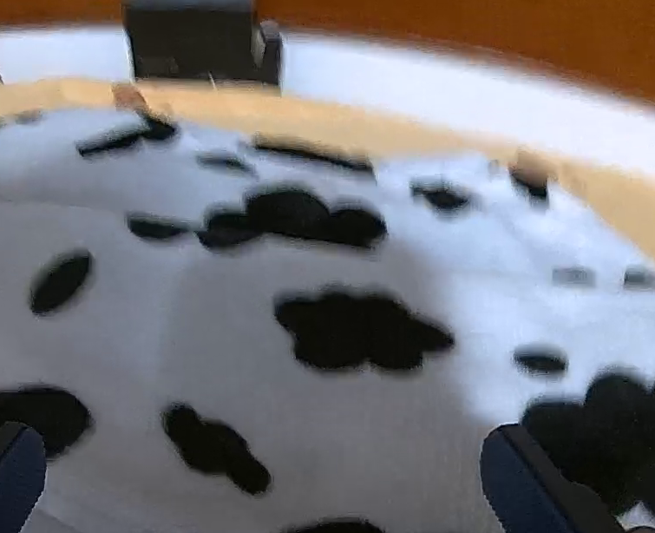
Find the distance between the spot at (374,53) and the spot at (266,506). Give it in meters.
around 0.33 meters
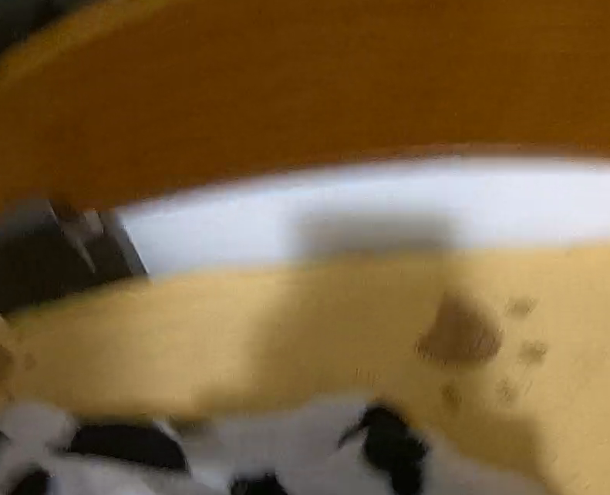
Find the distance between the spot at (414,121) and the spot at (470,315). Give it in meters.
around 0.10 meters
